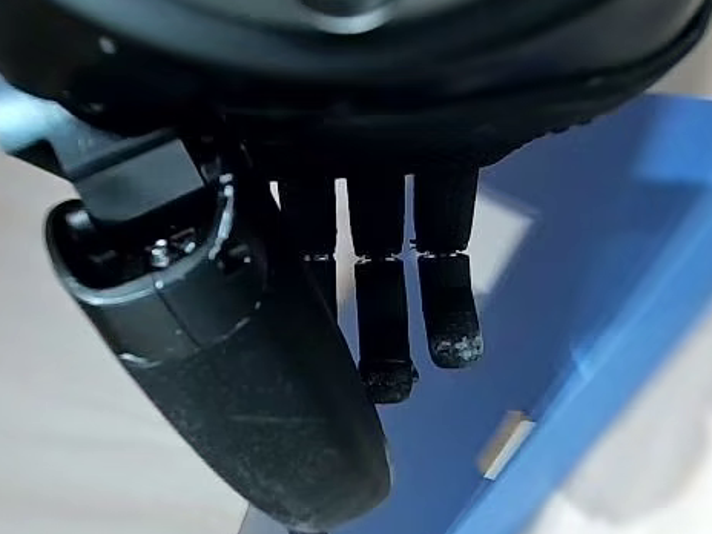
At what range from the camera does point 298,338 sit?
0.068 meters

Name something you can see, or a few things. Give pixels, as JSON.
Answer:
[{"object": "blue folder", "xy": [600, 304]}]

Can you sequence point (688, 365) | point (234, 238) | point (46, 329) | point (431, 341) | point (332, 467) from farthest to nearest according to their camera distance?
point (46, 329) → point (688, 365) → point (431, 341) → point (332, 467) → point (234, 238)

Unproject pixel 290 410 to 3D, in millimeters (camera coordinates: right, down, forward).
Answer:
(-10, 22, 70)

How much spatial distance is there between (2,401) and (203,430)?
0.417 m

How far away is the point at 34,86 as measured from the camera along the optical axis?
4.9 cm

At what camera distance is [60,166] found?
56mm

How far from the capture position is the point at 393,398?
5.33 inches

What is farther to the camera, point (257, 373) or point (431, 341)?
point (431, 341)

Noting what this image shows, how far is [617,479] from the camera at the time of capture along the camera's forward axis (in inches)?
7.61

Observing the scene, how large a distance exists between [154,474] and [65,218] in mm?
421

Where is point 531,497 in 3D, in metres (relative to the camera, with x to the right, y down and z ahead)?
(0.073, 0.096, 0.192)

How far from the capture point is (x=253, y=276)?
6.1 cm

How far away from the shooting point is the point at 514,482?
0.605 ft

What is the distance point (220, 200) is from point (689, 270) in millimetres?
171

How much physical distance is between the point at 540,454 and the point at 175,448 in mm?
331

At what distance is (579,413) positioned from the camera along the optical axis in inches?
7.08

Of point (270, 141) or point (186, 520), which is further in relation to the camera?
point (186, 520)
